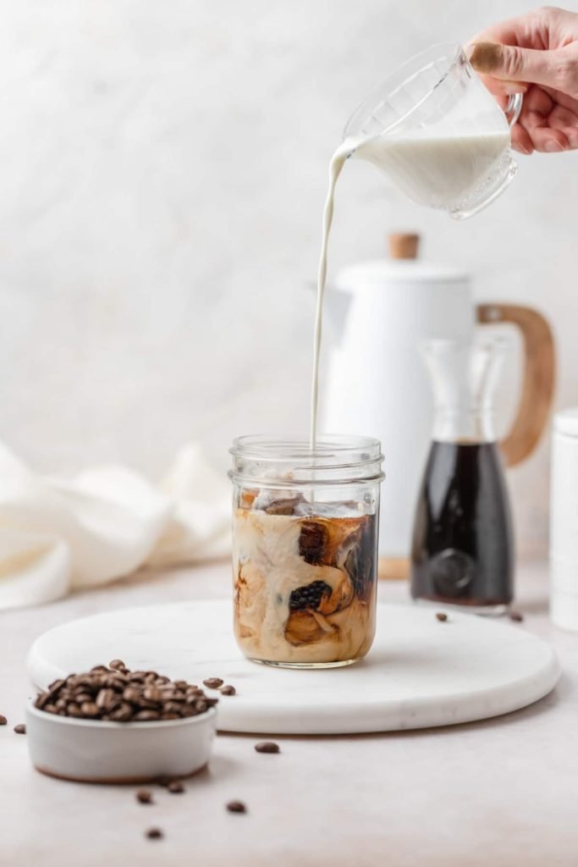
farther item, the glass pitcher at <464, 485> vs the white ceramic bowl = the glass pitcher
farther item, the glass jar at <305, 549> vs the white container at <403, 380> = the white container
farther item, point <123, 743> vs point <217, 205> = point <217, 205>
